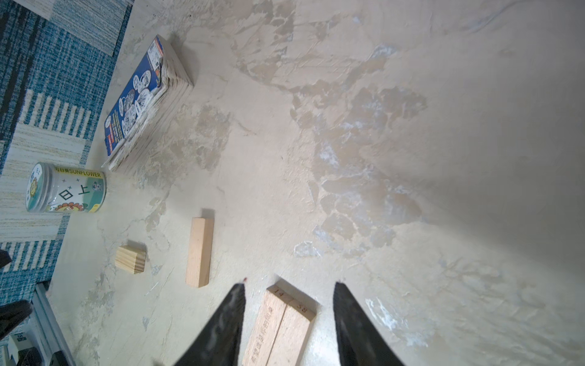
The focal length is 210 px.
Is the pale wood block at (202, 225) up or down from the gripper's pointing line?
Down
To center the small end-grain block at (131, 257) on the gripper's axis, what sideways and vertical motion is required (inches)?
Left by 9.4 inches, down by 6.0 inches
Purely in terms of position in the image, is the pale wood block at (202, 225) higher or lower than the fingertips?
Higher
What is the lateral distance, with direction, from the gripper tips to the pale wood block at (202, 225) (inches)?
Left by 4.1 inches
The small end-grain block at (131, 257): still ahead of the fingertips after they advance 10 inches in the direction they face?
No
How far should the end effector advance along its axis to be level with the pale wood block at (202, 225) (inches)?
5.5 inches
